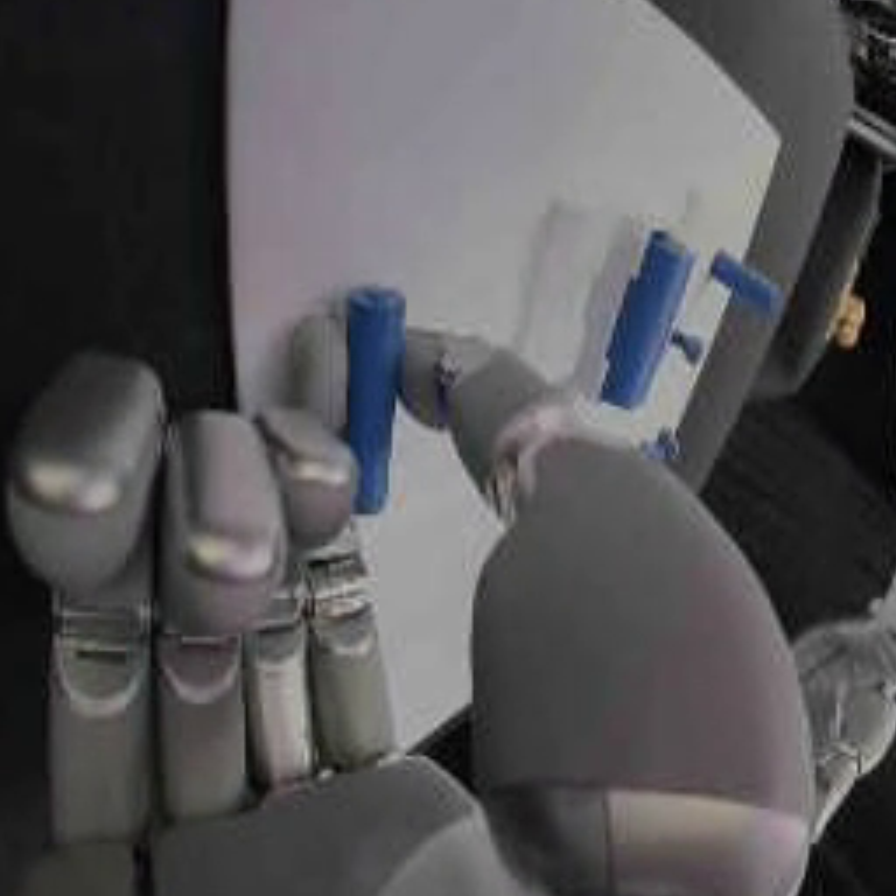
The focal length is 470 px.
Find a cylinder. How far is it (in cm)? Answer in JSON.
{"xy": [642, 316], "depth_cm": 16.6}
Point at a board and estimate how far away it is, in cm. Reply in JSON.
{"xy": [477, 43], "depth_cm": 9.8}
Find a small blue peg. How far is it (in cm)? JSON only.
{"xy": [376, 390], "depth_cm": 11.9}
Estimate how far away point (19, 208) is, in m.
0.065
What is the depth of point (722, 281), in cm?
22.9
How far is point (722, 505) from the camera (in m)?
1.453
